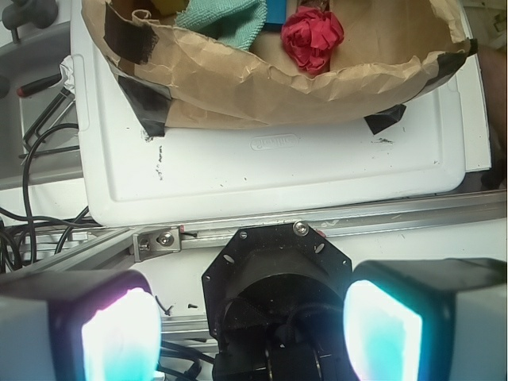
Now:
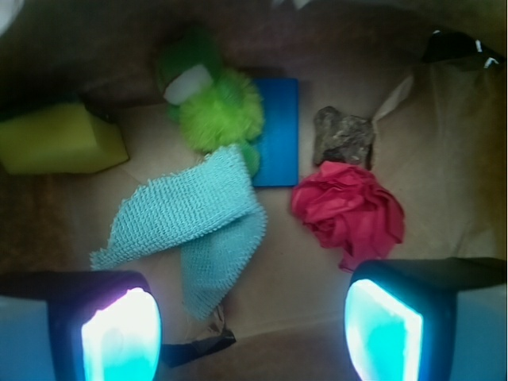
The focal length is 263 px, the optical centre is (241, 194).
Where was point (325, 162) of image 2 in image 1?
[302, 7]
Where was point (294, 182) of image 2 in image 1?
[283, 22]
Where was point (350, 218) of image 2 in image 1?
[310, 27]
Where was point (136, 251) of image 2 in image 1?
[208, 16]
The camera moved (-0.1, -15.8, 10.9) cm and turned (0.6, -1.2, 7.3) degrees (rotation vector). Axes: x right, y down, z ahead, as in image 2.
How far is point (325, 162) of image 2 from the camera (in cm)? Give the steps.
Same point in image 1: (302, 7)
Lens distortion: too large to triangulate
Depth by eye ≈ 11.8 cm
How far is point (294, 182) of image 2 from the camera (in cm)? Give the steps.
Same point in image 1: (283, 22)
Lens distortion: too large to triangulate
Depth by eye ≈ 13.2 cm
